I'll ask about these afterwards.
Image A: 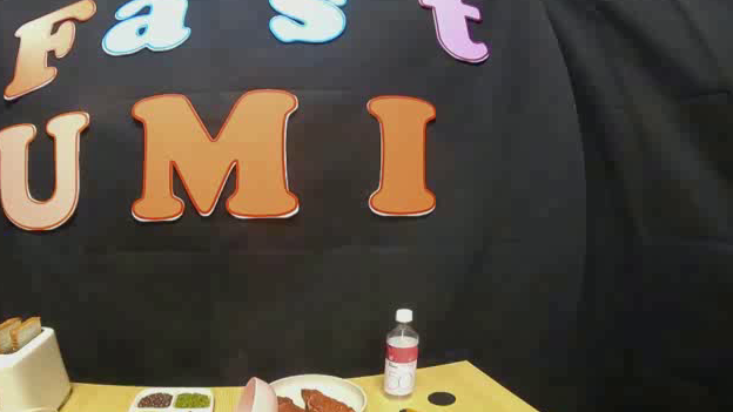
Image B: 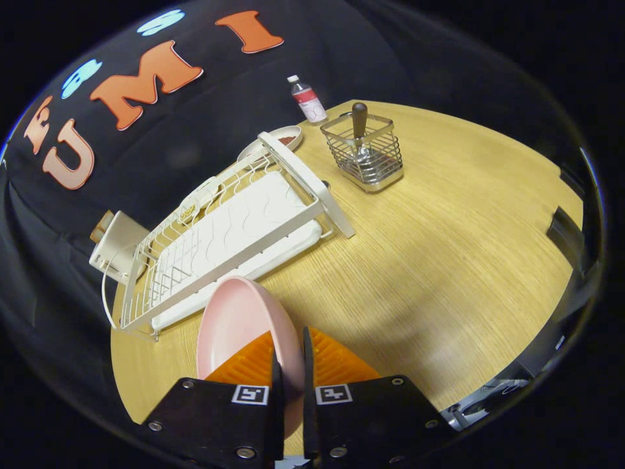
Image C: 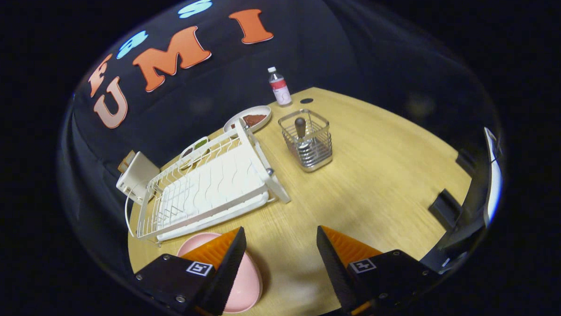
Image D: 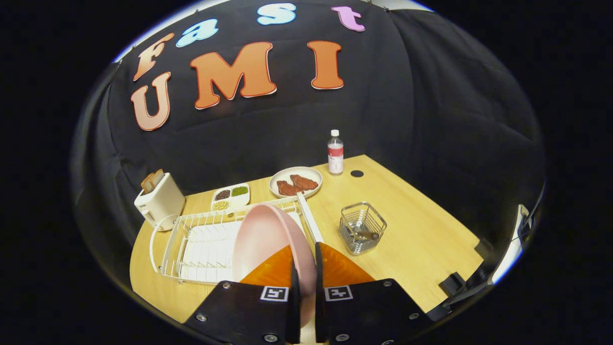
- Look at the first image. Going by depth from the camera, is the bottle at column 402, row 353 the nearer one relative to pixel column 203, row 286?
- Yes
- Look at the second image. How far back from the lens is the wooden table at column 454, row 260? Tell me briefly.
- The wooden table at column 454, row 260 sits about 6.8 inches away.
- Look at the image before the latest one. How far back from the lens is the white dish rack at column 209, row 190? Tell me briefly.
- Maybe 14.4 inches.
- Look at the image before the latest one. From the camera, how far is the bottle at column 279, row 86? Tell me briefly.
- 20.4 inches.
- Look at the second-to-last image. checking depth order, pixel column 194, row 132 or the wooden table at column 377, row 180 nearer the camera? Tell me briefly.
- The wooden table at column 377, row 180 is closer.
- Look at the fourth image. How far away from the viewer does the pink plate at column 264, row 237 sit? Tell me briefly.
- Close to 8.3 inches.
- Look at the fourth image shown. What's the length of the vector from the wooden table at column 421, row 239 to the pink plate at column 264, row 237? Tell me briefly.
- 14.0 inches or so.
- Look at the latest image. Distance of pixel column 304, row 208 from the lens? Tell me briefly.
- 12.4 inches.
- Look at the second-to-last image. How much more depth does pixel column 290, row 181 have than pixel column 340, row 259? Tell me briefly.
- Something like 8.9 inches.
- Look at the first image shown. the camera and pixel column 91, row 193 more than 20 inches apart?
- Yes
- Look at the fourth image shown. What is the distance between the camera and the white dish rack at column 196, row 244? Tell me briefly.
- The white dish rack at column 196, row 244 sits about 13.7 inches away.
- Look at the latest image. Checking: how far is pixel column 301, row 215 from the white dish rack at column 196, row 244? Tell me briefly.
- Roughly 13.1 inches.
